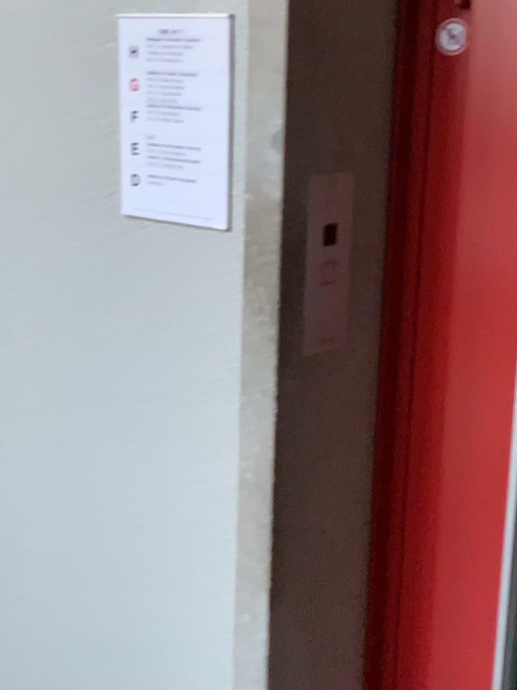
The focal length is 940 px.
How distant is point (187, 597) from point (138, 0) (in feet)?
3.08

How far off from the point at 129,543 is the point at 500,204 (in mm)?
829

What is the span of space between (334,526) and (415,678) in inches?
14.2

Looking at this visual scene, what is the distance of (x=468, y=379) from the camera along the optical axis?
145 cm

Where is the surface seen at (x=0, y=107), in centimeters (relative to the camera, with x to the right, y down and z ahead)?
(-44, -41, 161)

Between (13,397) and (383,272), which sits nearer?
(383,272)

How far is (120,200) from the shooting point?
1469 millimetres

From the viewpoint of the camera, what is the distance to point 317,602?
1.50 m

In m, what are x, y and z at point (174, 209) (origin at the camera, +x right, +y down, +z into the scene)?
(-0.13, -0.20, 1.40)

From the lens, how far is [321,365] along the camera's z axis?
54.0 inches

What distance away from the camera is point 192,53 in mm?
1319

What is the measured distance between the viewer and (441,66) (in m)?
1.34

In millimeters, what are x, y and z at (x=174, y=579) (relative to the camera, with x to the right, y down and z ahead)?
(-135, 377, 1580)

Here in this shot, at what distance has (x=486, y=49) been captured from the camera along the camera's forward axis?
1.31m

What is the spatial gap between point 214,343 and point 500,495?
50cm

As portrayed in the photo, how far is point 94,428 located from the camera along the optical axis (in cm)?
163

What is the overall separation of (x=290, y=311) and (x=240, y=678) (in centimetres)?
57

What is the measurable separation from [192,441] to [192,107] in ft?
1.68

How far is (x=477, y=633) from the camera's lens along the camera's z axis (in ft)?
5.04
